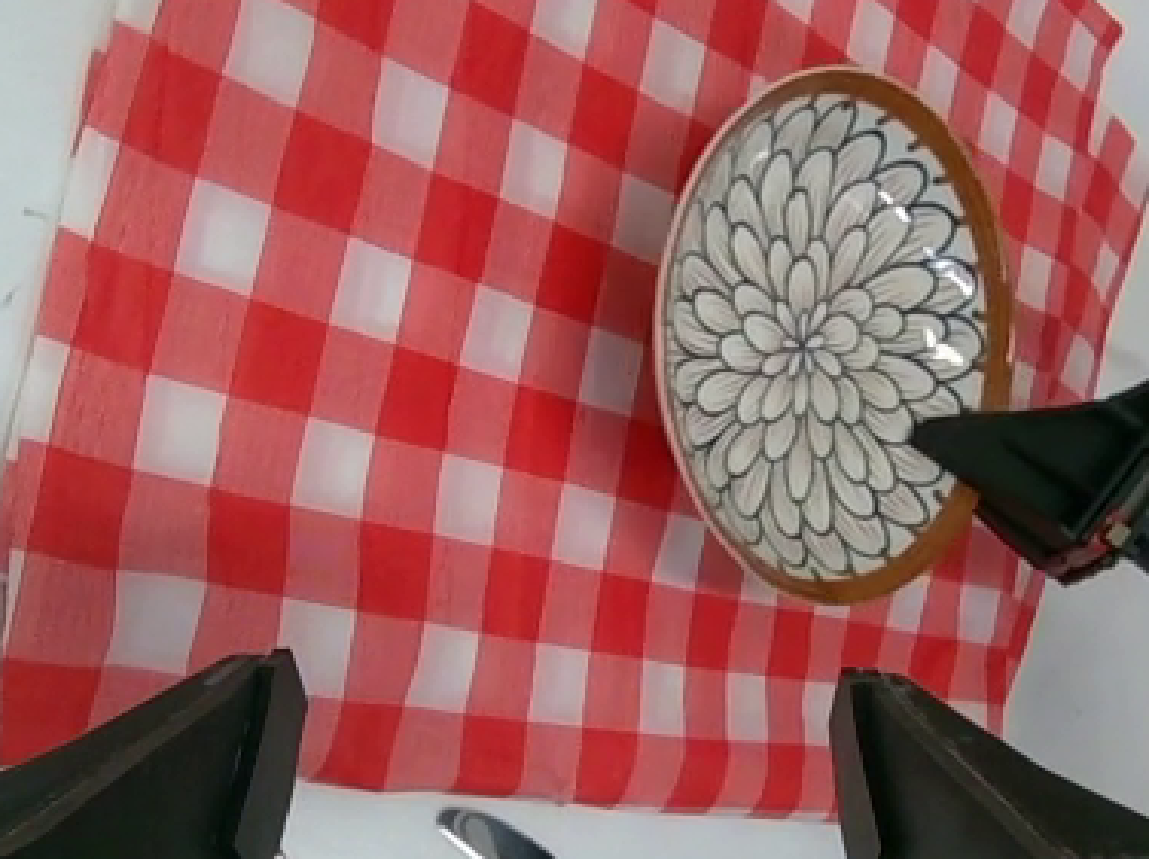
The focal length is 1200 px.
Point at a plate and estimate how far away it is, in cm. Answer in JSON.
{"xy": [833, 315], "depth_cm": 50.9}
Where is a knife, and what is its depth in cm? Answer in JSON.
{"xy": [507, 851], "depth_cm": 49.3}
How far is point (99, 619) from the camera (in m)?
0.361
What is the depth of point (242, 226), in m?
0.390
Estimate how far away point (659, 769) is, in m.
0.516
